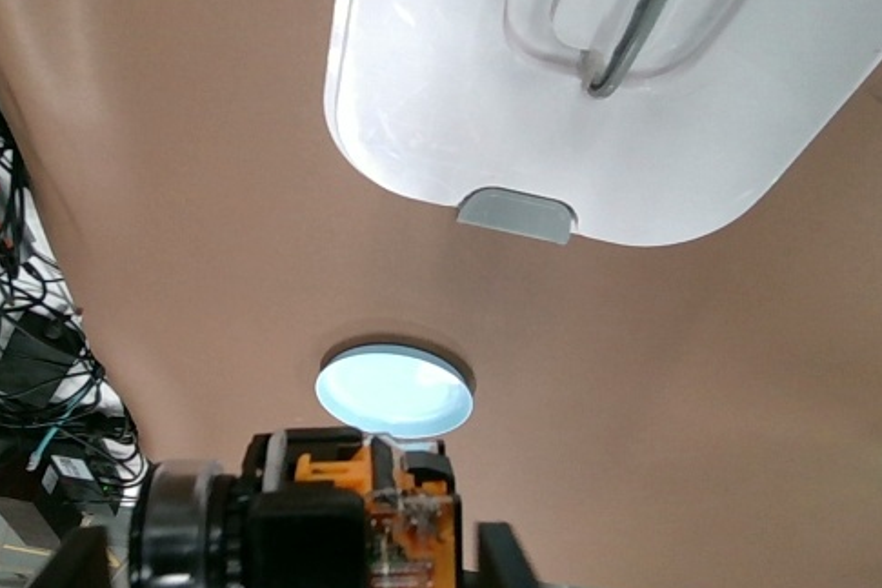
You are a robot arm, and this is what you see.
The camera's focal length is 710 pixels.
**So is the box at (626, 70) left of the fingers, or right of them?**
Right.

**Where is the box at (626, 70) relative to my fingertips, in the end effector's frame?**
Right by 5.1 in, up by 5.3 in, forward by 5.3 in.

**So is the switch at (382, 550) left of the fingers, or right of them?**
Right.

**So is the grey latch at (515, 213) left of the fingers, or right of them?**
Right.

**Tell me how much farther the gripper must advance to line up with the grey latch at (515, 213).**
Approx. 9.5 in.

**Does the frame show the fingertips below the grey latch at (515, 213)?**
Yes.

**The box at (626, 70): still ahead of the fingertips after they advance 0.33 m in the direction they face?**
No.

